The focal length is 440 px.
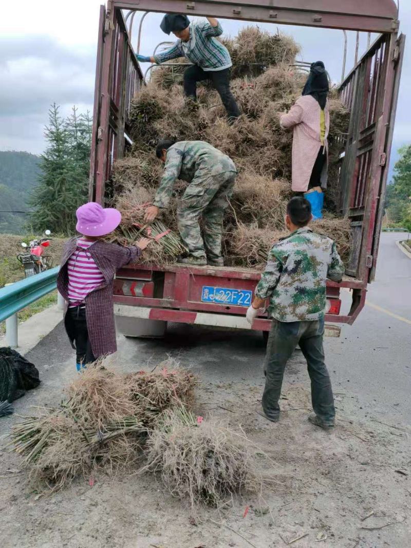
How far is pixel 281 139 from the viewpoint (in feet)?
18.7

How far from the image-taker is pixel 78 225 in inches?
137

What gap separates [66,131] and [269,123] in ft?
64.6

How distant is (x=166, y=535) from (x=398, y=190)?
179 feet

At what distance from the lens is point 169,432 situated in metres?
2.73

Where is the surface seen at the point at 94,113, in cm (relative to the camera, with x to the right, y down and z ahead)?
(-104, -151, 412)

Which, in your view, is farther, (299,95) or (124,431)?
(299,95)

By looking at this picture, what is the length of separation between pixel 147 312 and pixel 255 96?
3702 mm

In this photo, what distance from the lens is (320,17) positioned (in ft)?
13.4

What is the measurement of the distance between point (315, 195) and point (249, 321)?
225 centimetres

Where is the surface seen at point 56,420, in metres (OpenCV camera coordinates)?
(-0.92, 0.90, 2.70)

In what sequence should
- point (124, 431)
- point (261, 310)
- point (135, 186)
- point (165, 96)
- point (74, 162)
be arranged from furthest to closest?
point (74, 162)
point (165, 96)
point (135, 186)
point (261, 310)
point (124, 431)

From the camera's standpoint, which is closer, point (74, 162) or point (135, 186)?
point (135, 186)

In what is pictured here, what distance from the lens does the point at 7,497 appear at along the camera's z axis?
2.45m

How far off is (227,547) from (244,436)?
25.4 inches

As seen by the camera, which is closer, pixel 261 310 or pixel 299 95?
pixel 261 310

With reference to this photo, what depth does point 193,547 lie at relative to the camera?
2113 mm

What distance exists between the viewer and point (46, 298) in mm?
8383

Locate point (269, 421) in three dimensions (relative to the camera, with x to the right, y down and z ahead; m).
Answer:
(0.52, 1.20, 3.57)

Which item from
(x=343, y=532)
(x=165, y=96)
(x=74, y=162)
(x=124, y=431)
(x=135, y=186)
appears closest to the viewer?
(x=343, y=532)

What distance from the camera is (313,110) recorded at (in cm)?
509

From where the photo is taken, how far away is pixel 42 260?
40.1ft

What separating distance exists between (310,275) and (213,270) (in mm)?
1007
